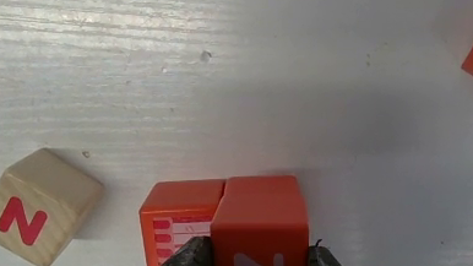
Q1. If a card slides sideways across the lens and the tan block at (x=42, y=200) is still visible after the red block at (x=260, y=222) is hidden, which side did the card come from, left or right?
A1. right

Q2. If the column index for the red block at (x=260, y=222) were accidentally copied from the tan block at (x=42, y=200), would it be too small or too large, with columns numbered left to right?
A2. too small

